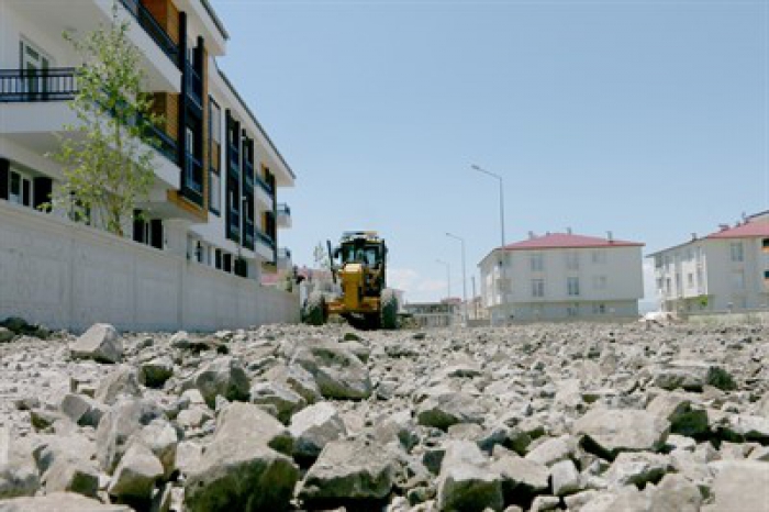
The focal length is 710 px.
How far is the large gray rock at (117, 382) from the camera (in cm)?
486.3
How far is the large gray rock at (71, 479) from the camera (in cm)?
297.7
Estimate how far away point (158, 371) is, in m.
5.71
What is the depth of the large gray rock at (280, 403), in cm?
433.6
